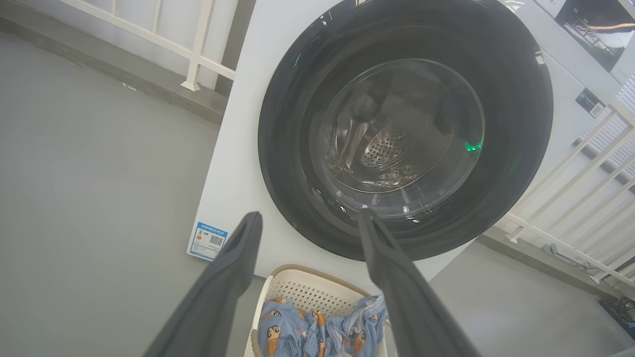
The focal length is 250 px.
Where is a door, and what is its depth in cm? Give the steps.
Pixel: (516, 149)
Edge pixels: (258, 130), (550, 130)
Span in pixels = 550 − 258 = 292 px
True span ≈ 45.3 cm
Depth = focal length × true span ÷ span in pixels = 250 × 45.3 ÷ 292 = 38.8 cm
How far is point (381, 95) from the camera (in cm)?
40.9
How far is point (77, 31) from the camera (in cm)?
108.4
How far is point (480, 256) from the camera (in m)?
1.30
